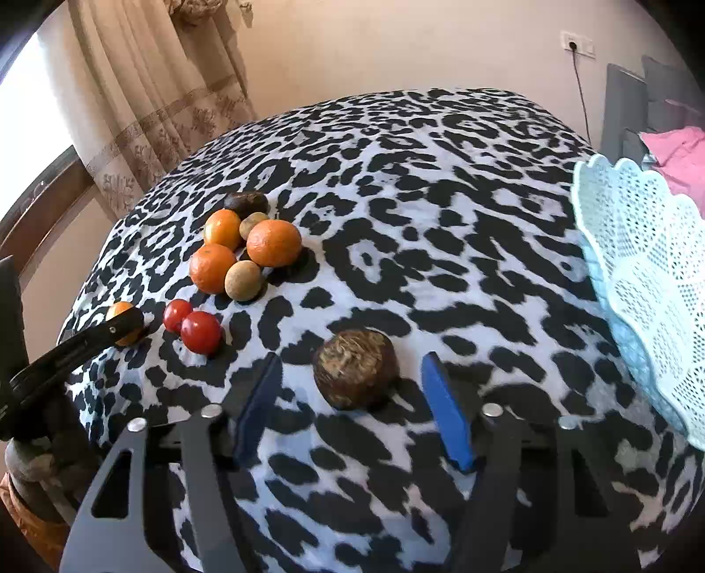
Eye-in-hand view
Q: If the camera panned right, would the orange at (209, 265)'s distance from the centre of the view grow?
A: Yes
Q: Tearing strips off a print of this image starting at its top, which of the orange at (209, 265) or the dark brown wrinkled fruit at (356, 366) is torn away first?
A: The orange
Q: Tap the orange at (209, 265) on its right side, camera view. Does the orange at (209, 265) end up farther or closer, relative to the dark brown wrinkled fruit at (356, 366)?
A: Farther
